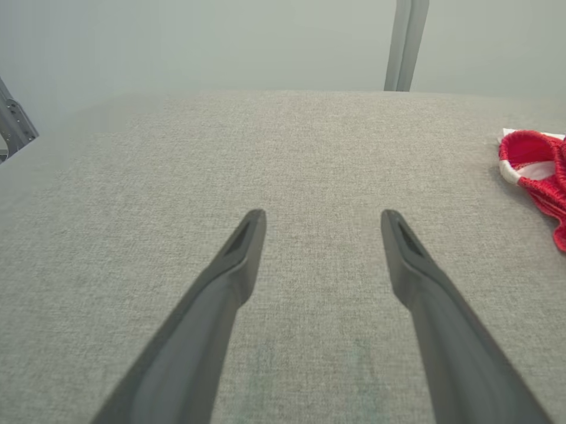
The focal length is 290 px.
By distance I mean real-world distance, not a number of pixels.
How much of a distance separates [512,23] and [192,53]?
0.74 meters

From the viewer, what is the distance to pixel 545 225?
183 mm

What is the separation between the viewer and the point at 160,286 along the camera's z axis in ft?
0.59

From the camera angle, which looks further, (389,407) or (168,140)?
(168,140)

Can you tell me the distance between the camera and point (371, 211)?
207 millimetres

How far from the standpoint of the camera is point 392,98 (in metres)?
0.37

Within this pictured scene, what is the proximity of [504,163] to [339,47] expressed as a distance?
1.799 feet

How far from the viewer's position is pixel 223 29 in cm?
63.9

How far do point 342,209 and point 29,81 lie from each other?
945 millimetres

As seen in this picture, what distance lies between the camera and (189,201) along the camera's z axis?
231 mm

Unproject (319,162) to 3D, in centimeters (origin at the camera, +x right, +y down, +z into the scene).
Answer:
(3.4, -4.5, 25.4)

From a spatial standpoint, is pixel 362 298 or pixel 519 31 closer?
pixel 362 298

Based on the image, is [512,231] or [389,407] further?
[512,231]

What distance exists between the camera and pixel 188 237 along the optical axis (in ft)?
0.68

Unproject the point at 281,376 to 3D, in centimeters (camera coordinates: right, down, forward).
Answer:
(0.0, 8.1, 14.4)

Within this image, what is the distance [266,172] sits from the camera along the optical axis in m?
0.25

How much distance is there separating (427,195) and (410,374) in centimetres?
13.1

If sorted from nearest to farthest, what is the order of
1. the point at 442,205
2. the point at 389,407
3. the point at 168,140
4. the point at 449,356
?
the point at 449,356
the point at 389,407
the point at 442,205
the point at 168,140

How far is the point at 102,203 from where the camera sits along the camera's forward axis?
0.24m

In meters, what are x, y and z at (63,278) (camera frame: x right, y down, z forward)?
(-0.136, 0.042, 0.192)

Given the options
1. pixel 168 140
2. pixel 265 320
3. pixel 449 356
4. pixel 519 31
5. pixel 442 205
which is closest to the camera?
pixel 449 356

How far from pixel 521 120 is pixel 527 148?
0.13 meters

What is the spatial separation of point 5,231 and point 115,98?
28.9 centimetres
